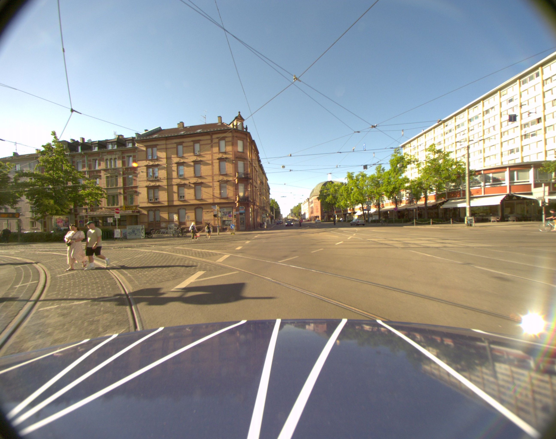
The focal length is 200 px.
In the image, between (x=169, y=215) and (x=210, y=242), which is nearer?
(x=210, y=242)

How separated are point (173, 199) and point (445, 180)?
43.9 meters

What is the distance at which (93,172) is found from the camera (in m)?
36.2

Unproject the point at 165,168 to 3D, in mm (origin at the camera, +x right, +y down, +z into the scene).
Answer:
(-19951, -9291, 34382)

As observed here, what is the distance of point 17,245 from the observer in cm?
1807

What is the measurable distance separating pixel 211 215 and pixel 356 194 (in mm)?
41749

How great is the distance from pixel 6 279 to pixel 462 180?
45455 millimetres

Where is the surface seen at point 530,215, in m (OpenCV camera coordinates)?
(34.49, -0.86, 26.75)

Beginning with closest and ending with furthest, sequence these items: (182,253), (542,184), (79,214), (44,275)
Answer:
(44,275) → (182,253) → (542,184) → (79,214)

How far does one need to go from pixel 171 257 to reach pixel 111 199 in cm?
3693

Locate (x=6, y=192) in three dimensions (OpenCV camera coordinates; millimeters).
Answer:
(-35554, -3760, 25486)

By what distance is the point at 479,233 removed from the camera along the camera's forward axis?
10261 mm

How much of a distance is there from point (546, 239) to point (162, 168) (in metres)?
42.4

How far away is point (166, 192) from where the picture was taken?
111ft

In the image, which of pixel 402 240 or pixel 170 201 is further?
pixel 170 201

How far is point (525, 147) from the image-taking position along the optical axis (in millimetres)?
50845

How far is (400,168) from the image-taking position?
39989 millimetres

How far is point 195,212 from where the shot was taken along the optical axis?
33094 mm

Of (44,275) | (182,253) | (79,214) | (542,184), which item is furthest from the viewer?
(79,214)

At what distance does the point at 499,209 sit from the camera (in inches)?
1146

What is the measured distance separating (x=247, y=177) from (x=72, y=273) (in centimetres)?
2761

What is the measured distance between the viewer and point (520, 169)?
2677cm

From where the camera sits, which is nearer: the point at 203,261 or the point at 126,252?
the point at 203,261
